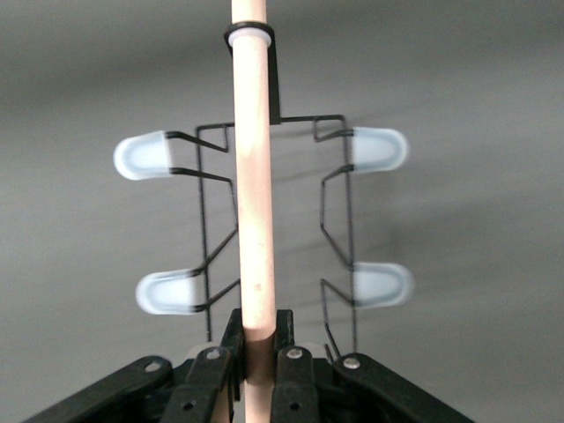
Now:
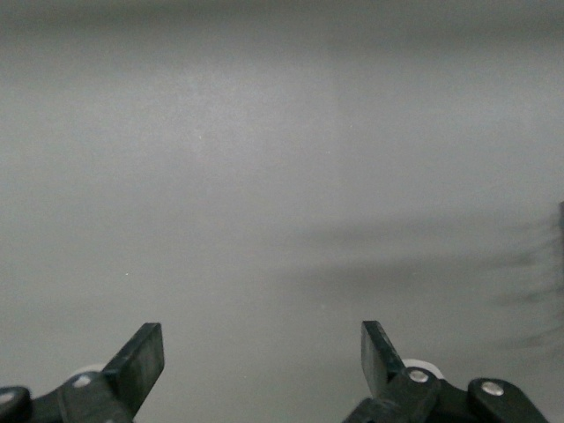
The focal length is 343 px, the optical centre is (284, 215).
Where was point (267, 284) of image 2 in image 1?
hidden
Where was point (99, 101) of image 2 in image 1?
hidden
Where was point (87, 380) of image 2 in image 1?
on the gripper
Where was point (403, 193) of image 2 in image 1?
[535, 239]
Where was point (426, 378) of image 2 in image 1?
on the gripper
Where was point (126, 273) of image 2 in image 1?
hidden
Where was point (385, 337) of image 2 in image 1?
on the gripper
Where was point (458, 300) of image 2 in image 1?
out of view
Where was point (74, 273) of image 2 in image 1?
hidden
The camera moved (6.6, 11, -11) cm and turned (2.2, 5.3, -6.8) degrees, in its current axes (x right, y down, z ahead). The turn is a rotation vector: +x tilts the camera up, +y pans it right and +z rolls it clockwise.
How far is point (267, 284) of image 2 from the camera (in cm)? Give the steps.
Match in image 1: hidden, so can't triangulate
Depth by eye ≈ 55.4 cm
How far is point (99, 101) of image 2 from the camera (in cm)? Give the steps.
Match in image 1: hidden, so can't triangulate
Depth by eye ≈ 51.0 cm
